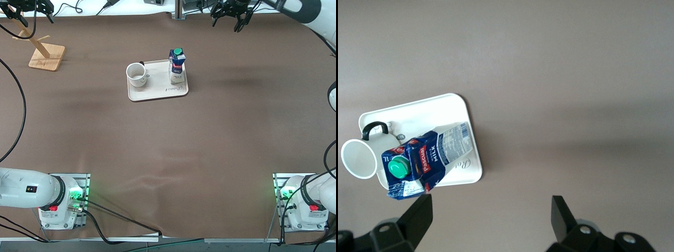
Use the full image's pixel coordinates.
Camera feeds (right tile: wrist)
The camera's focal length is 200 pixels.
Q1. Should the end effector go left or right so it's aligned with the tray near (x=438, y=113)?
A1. left

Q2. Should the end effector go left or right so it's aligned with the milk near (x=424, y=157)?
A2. left

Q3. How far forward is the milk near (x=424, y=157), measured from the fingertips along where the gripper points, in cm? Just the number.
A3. 17.0

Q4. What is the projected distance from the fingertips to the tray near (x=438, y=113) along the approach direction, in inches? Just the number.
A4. 12.7

